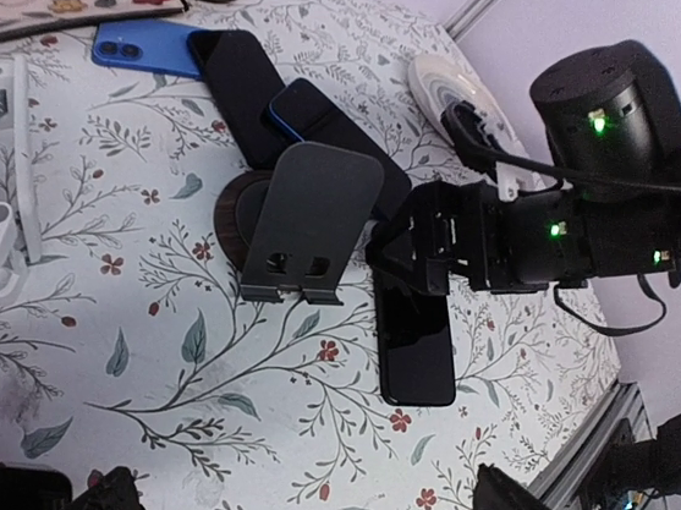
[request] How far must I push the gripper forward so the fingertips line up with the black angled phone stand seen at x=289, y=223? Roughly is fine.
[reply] 17 cm.
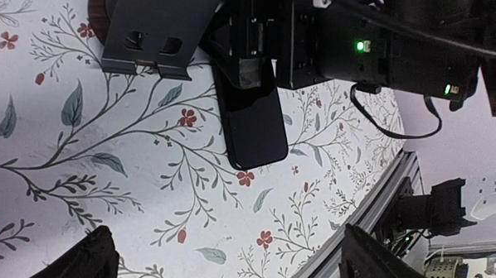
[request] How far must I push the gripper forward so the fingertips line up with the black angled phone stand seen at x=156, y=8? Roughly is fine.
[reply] 12 cm.
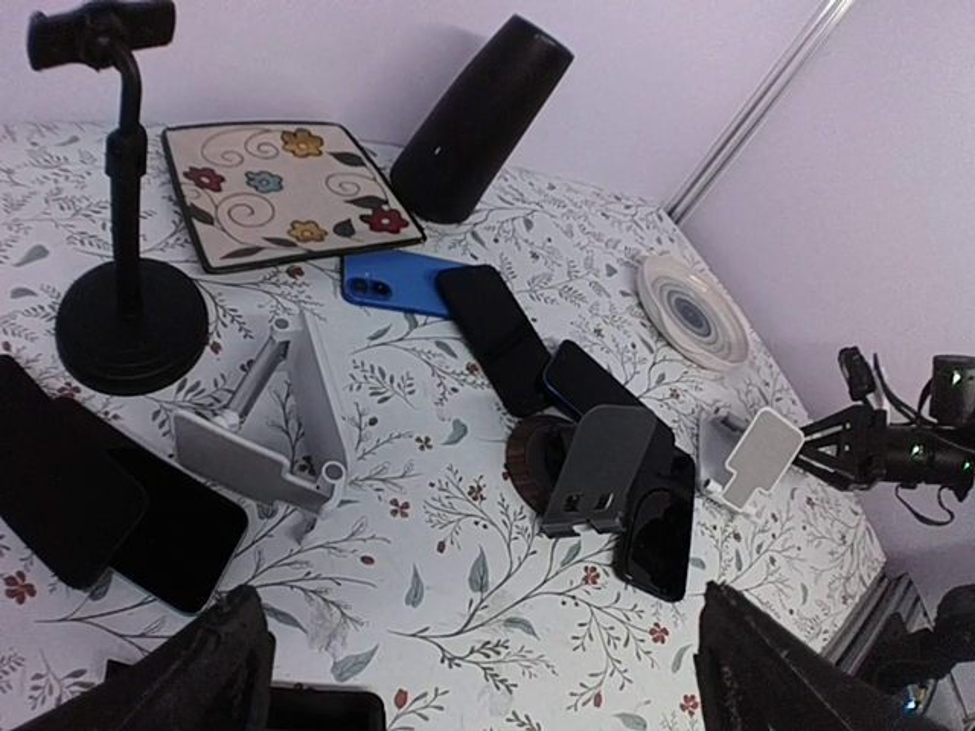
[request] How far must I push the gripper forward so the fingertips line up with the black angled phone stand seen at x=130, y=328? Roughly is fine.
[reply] 20 cm.
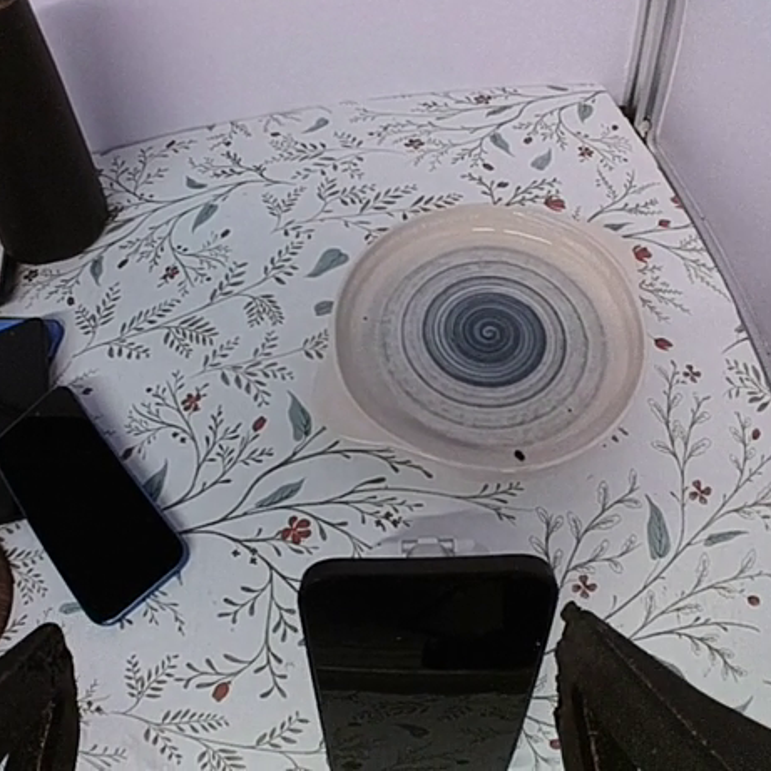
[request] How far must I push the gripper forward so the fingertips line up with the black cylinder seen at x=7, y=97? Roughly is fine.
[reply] 30 cm.
